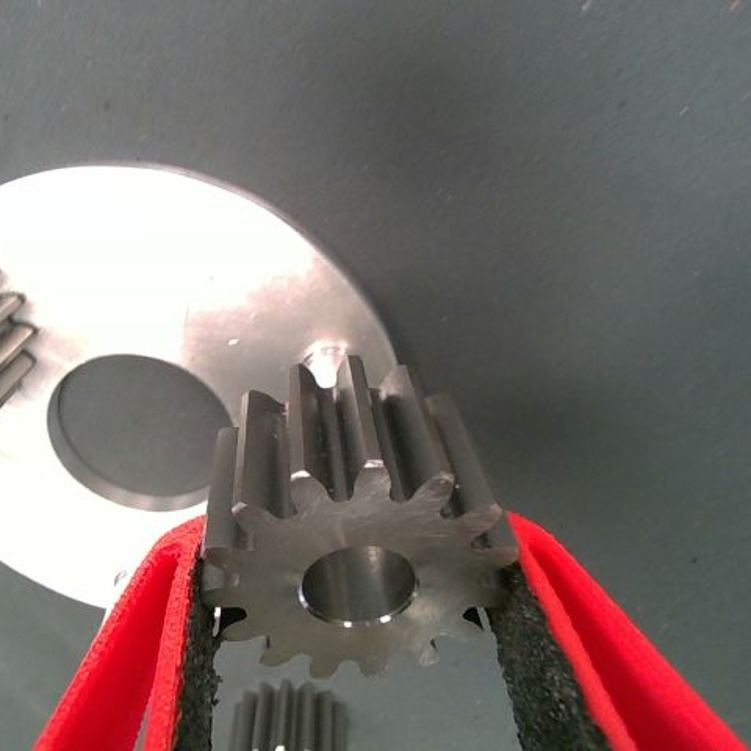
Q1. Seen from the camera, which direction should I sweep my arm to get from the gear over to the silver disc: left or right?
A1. left

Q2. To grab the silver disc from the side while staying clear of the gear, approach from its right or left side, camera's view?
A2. left

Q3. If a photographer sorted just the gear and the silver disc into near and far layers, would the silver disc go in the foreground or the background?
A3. the background

